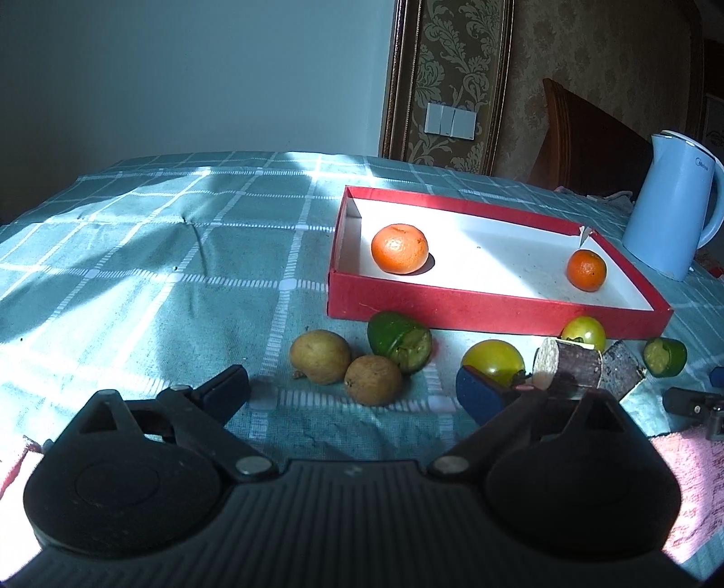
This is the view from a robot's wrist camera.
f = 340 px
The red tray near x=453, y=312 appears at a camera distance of 20 cm.
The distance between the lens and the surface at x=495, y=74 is 82 cm.
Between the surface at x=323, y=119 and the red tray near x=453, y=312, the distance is 78 cm.
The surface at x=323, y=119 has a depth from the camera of 82 cm.
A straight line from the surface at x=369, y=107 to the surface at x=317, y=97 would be 14 cm long.
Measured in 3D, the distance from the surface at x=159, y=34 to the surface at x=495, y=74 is 96 cm.
